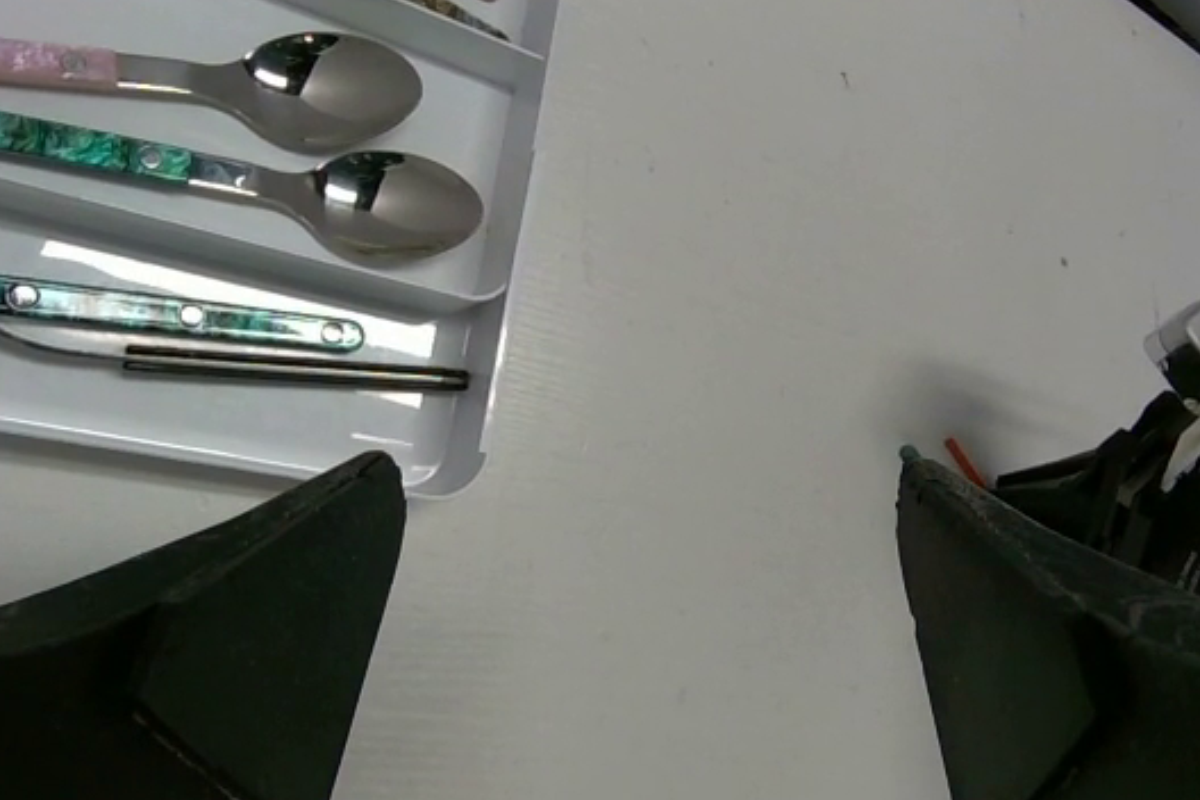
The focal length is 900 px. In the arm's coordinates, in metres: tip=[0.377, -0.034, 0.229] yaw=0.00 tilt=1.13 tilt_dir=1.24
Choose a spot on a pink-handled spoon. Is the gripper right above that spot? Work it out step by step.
Pink-handled spoon: at (267, 69)
Where the gripper would land: (337, 487)
Error right in the picture ≈ -0.036 m
Error up in the picture ≈ 0.144 m
Picture right, in the arm's axes = (cos(yaw), sin(yaw)) = (cos(0.00), sin(0.00)) = (1.000, 0.000)
Picture up, in the arm's axes = (-sin(yaw), cos(yaw)) = (0.000, 1.000)
Move = error right × picture right + error up × picture up = -0.036 × (1.000, 0.000) + 0.144 × (0.000, 1.000) = (-0.036, 0.144) m
Target = tip + move = (0.377, -0.034) + (-0.036, 0.144) = (0.341, 0.110) m
Distance to move = √((-0.036)² + 0.144²) = 0.148 m
Lined up (within 0.02 m)? 0.148 ≥ 0.02, so no
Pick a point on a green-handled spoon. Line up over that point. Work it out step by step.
Green-handled spoon: at (335, 196)
Where the gripper would land: (337, 487)
Error right in the picture ≈ -0.011 m
Error up in the picture ≈ 0.103 m
Picture right, in the arm's axes = (cos(yaw), sin(yaw)) = (cos(0.00), sin(0.00)) = (1.000, 0.000)
Picture up, in the arm's axes = (-sin(yaw), cos(yaw)) = (0.000, 1.000)
Move = error right × picture right + error up × picture up = -0.011 × (1.000, 0.000) + 0.103 × (0.000, 1.000) = (-0.011, 0.103) m
Target = tip + move = (0.377, -0.034) + (-0.011, 0.103) = (0.366, 0.069) m
Distance to move = √((-0.011)² + 0.103²) = 0.104 m
Lined up already (within 0.02 m)? 0.104 ≥ 0.02, so no
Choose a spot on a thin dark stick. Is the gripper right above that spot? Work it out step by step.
Thin dark stick: at (289, 369)
Where the gripper would land: (337, 487)
Error right in the picture ≈ -0.020 m
Error up in the picture ≈ 0.041 m
Picture right, in the arm's axes = (cos(yaw), sin(yaw)) = (cos(0.00), sin(0.00)) = (1.000, 0.000)
Picture up, in the arm's axes = (-sin(yaw), cos(yaw)) = (0.000, 1.000)
Move = error right × picture right + error up × picture up = -0.020 × (1.000, 0.000) + 0.041 × (0.000, 1.000) = (-0.020, 0.041) m
Target = tip + move = (0.377, -0.034) + (-0.020, 0.041) = (0.357, 0.007) m
Distance to move = √((-0.020)² + 0.041²) = 0.046 m
Lined up (within 0.02 m)? 0.046 ≥ 0.02, so no
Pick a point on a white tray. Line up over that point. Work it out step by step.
White tray: at (517, 255)
Where the gripper would land: (337, 487)
Error right in the picture ≈ 0.050 m
Error up in the picture ≈ 0.086 m
Picture right, in the arm's axes = (cos(yaw), sin(yaw)) = (cos(0.00), sin(0.00)) = (1.000, 0.000)
Picture up, in the arm's axes = (-sin(yaw), cos(yaw)) = (0.000, 1.000)
Move = error right × picture right + error up × picture up = 0.050 × (1.000, 0.000) + 0.086 × (0.000, 1.000) = (0.050, 0.086) m
Target = tip + move = (0.377, -0.034) + (0.050, 0.086) = (0.427, 0.052) m
Distance to move = √(0.050² + 0.086²) = 0.099 m
Lined up already (within 0.02 m)? 0.099 ≥ 0.02, so no
